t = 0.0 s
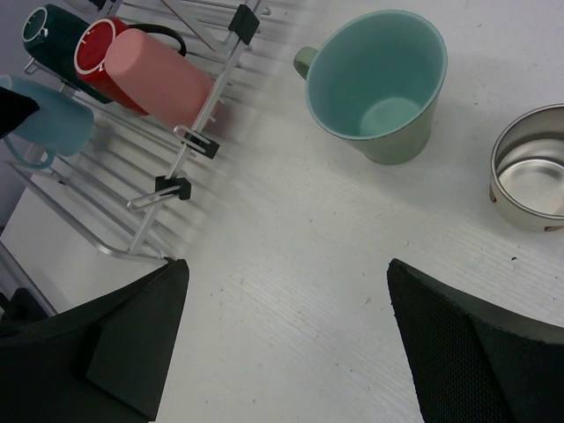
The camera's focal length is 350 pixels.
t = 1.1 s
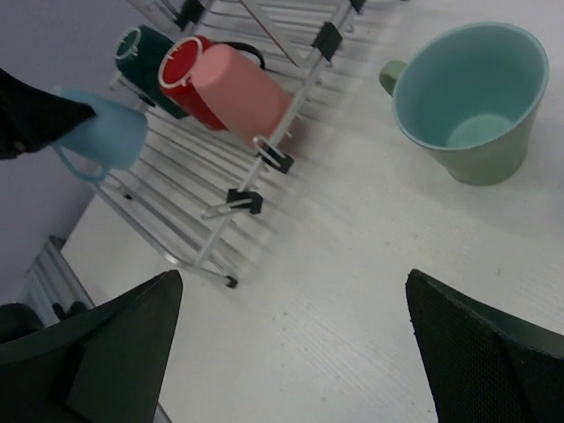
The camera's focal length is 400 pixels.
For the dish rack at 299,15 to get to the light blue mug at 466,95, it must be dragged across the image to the right.
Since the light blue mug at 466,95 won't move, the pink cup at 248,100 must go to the right in the image to meet it.
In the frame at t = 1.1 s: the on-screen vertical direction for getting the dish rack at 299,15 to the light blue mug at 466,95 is down
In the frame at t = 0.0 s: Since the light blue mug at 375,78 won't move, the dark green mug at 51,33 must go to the right in the image to meet it.
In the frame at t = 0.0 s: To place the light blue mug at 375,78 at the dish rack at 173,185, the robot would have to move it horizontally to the left in the image.
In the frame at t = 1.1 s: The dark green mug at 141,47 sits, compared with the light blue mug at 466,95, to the left in the photo.
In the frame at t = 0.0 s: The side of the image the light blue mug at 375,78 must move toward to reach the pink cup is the left.
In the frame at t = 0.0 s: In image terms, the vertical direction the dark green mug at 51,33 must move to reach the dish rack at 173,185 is down.
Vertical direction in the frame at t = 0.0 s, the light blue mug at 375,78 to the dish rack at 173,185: down.
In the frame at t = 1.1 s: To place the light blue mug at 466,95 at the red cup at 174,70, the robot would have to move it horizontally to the left in the image.
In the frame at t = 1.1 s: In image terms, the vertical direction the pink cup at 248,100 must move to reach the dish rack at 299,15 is up.
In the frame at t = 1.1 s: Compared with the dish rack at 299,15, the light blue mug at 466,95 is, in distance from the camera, closer.
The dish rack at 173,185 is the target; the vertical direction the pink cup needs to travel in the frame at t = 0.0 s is down.
